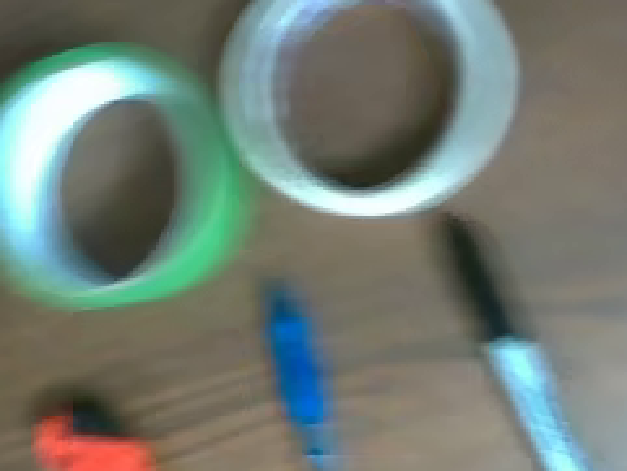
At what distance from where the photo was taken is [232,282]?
33.2 centimetres

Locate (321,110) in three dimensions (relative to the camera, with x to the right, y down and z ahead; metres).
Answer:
(0.002, -0.048, 0.332)

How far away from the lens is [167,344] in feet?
1.093

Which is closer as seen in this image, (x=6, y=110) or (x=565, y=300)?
(x=6, y=110)

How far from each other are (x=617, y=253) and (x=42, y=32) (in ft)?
0.792

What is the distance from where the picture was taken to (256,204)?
1.091 feet

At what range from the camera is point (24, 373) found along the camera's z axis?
338 mm

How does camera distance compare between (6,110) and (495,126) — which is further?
(495,126)

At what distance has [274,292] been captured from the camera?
0.330 meters

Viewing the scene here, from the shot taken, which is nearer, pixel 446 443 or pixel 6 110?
pixel 6 110

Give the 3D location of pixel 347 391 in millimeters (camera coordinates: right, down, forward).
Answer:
(12, 60, 325)

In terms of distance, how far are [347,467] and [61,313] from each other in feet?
0.429

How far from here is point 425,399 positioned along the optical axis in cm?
32.2

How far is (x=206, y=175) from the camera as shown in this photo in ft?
0.942

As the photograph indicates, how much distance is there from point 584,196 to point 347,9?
11.3 cm

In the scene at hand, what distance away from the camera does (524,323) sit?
321 millimetres

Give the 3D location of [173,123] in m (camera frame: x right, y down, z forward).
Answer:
(-0.057, -0.044, 0.338)

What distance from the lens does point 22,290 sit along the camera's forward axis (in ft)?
1.116

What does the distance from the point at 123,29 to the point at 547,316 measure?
0.655 ft

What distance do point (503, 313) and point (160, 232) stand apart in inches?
5.34

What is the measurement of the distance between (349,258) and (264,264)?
1.32 inches
